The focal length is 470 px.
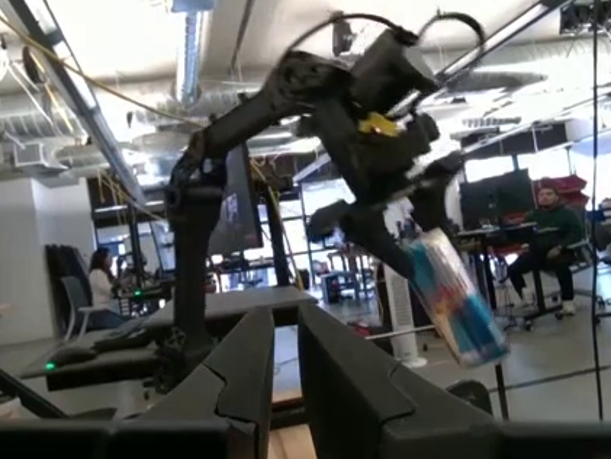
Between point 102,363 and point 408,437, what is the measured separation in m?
1.213

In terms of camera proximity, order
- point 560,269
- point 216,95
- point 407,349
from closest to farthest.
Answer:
1. point 407,349
2. point 216,95
3. point 560,269

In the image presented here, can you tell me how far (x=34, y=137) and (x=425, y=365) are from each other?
4.014m

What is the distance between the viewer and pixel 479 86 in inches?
203.60

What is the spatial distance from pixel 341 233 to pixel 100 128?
4.139 meters

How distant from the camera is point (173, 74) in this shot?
412.3 centimetres

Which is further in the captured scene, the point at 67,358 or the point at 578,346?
the point at 578,346

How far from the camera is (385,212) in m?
0.521

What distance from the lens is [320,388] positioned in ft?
0.293

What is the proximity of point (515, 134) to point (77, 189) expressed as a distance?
200.95 inches

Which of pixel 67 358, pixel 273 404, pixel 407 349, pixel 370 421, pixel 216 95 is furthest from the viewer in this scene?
pixel 216 95

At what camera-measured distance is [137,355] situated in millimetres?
1156

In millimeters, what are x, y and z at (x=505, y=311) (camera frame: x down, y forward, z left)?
(773, 4638, -1855)

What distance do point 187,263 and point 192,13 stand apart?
9.257 feet

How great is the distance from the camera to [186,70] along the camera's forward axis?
3730 mm

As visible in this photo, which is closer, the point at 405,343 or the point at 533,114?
the point at 405,343

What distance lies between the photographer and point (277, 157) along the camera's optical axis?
4.965m

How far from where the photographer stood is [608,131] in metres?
5.536

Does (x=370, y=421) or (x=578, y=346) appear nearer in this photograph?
(x=370, y=421)

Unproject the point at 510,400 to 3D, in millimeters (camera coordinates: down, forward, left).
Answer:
(1007, 2900, -1193)

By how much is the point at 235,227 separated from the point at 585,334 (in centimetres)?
380.8

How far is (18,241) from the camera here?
4.900 metres

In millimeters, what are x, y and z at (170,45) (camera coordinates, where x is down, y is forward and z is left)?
(-1469, 3682, 1083)
